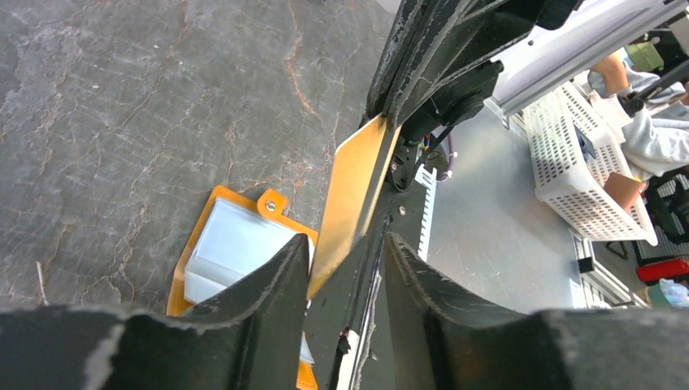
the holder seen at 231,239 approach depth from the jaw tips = 69 mm
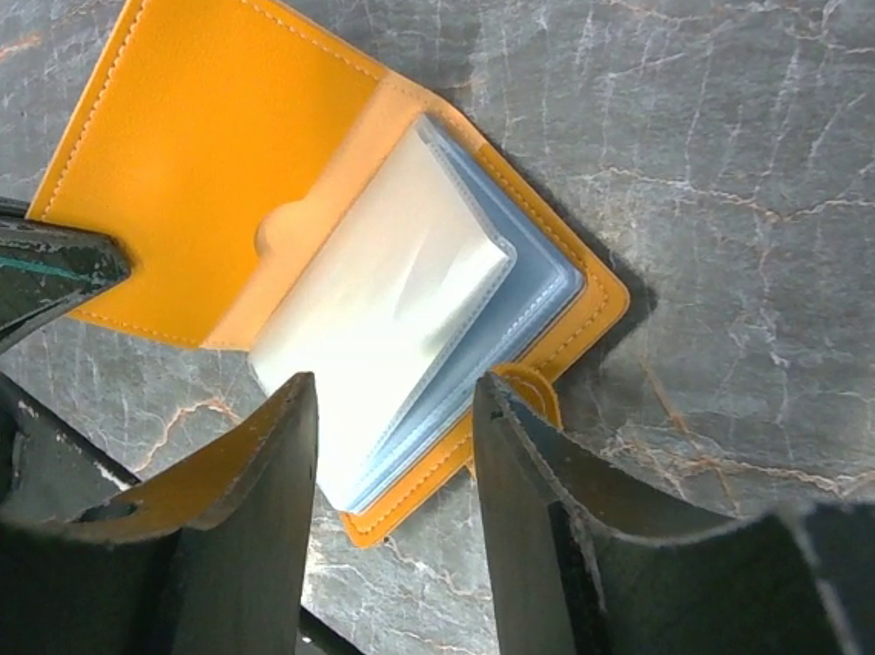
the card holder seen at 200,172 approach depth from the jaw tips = 51 mm
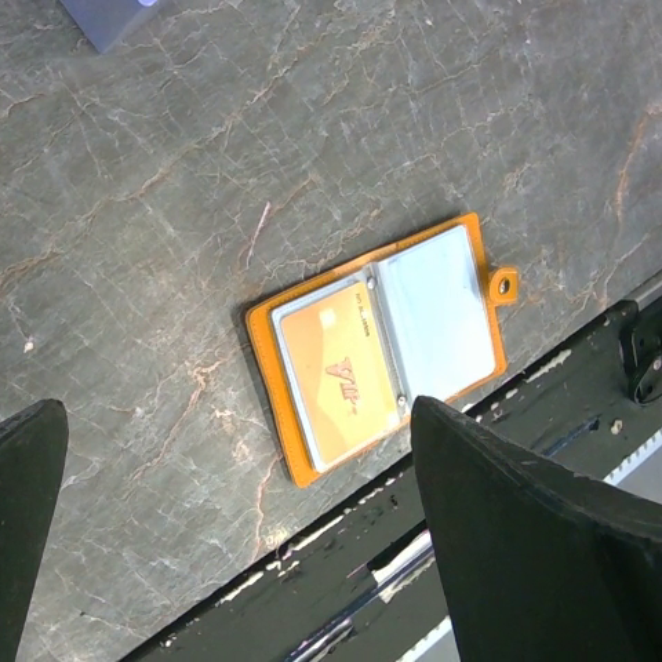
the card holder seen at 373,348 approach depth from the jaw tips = 118 mm
